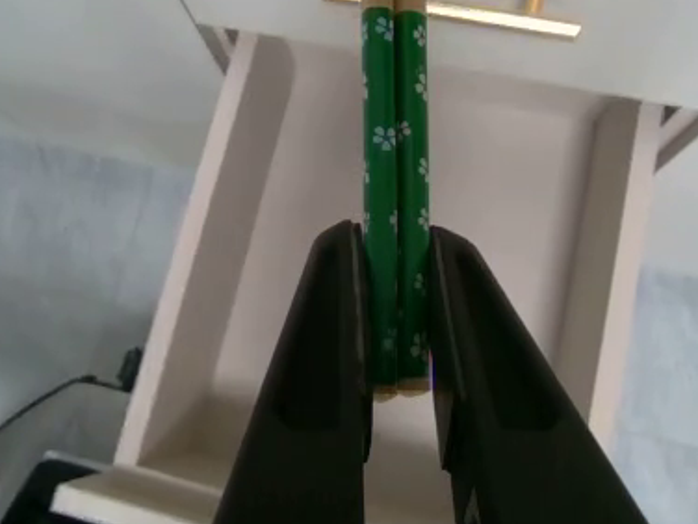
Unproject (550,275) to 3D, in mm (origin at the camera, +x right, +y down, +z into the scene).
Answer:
(205, 14, 623)

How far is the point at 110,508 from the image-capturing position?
1.355 feet

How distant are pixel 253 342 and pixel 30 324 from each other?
610 millimetres

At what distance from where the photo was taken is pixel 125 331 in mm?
1020

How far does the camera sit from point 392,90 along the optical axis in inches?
5.38

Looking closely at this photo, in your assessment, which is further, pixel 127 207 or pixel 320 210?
pixel 127 207

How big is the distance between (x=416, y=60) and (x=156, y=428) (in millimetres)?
450

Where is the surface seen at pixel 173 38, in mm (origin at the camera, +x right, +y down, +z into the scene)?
(-139, -178, 483)

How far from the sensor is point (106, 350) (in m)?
1.016

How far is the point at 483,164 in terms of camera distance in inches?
24.48

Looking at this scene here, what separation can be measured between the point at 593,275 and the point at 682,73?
20.7 cm

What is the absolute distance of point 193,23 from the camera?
45.6 cm

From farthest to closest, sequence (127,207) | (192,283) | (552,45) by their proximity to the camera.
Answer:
1. (127,207)
2. (192,283)
3. (552,45)

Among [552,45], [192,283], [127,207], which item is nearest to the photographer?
[552,45]

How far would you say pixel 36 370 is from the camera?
102.4cm

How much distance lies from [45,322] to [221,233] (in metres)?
0.642

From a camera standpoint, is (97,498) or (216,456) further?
(216,456)

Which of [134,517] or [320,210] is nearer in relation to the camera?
[134,517]

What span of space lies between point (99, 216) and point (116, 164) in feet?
0.320

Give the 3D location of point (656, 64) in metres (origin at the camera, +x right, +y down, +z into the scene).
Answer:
(0.186, -0.120, 0.369)

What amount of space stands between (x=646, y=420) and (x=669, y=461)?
0.066 m

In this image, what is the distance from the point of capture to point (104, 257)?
105.0 cm

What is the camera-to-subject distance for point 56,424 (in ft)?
3.142
